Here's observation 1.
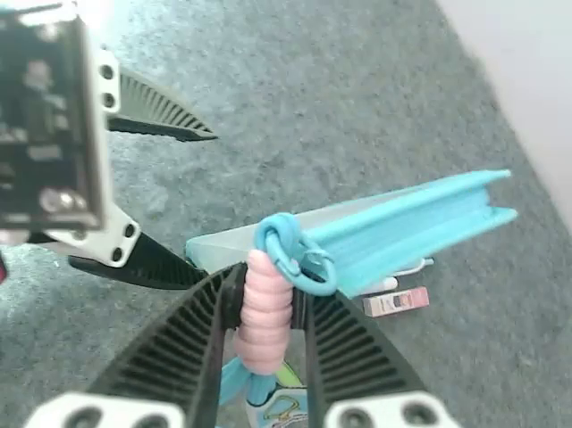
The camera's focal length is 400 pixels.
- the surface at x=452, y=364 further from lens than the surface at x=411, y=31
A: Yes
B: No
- B: No
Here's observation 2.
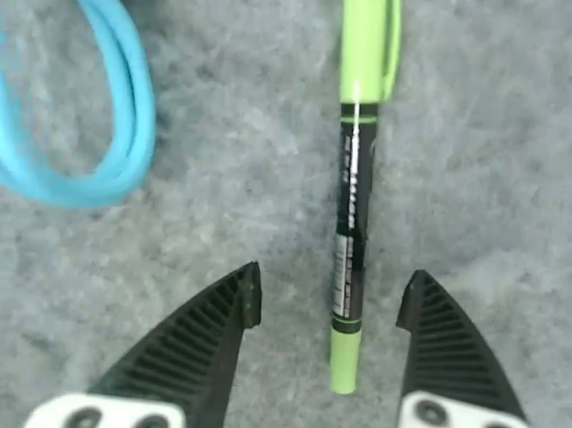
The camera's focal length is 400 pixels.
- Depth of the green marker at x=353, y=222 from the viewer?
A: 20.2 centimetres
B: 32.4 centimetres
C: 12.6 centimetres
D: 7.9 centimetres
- C: 12.6 centimetres
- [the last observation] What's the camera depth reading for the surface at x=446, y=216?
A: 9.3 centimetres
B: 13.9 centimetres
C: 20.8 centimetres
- B: 13.9 centimetres
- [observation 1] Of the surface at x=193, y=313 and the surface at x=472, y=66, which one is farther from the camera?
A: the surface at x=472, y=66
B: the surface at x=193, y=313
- A: the surface at x=472, y=66
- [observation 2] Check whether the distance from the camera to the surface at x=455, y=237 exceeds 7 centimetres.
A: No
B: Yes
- B: Yes
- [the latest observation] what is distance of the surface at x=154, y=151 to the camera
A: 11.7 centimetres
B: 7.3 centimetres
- A: 11.7 centimetres
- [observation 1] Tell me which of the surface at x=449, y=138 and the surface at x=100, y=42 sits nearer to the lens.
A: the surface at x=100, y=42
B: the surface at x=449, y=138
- A: the surface at x=100, y=42
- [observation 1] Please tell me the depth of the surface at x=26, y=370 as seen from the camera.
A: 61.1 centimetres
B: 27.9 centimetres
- B: 27.9 centimetres
